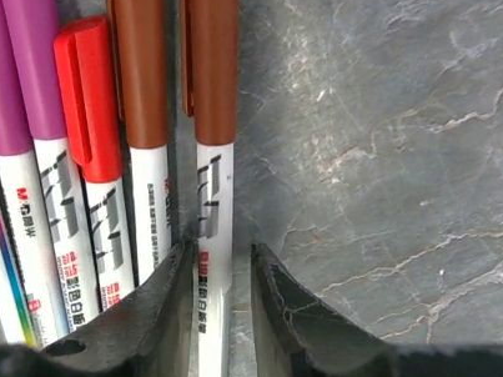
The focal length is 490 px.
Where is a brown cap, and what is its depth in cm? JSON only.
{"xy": [209, 0], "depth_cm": 11.3}
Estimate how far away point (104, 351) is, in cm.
7.1
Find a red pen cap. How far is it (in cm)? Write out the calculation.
Pixel: (81, 46)
Opposite edges: (79, 20), (95, 183)
Apparent size = √((95 − 79)² + (183 − 20)²) = 164 px
Actual size ≈ 4.1 cm
Depth = focal length × actual size / apparent size = 490 × 4.1 / 164 = 12.2 cm
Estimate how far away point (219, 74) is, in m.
0.12
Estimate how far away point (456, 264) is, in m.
0.15
